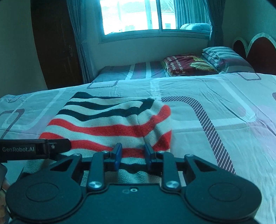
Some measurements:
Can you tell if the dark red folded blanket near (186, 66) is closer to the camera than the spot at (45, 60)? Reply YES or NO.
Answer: YES
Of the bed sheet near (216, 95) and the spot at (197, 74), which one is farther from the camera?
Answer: the spot at (197, 74)
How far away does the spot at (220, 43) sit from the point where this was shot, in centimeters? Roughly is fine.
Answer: around 144 cm
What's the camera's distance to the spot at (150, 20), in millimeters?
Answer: around 1609 mm
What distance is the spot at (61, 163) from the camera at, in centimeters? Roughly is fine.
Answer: around 7 cm
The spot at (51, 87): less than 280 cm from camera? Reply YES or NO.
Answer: YES
